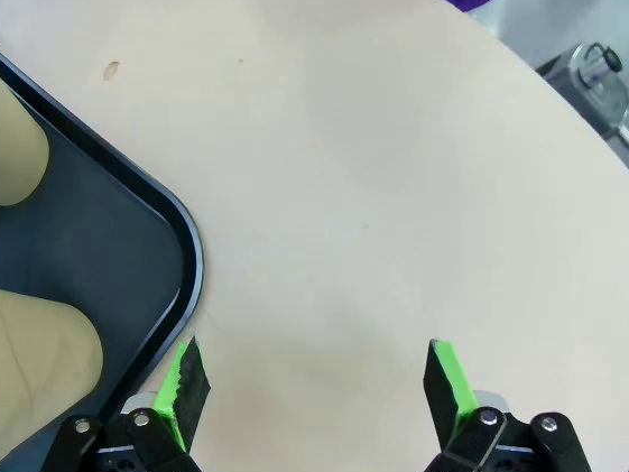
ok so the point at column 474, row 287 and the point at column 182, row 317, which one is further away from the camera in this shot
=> The point at column 474, row 287
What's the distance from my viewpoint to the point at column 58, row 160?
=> About 0.238 m
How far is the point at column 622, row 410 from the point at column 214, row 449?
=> About 0.355 m
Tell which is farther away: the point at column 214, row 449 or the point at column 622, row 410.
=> The point at column 622, row 410
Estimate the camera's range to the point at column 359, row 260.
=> About 0.262 m
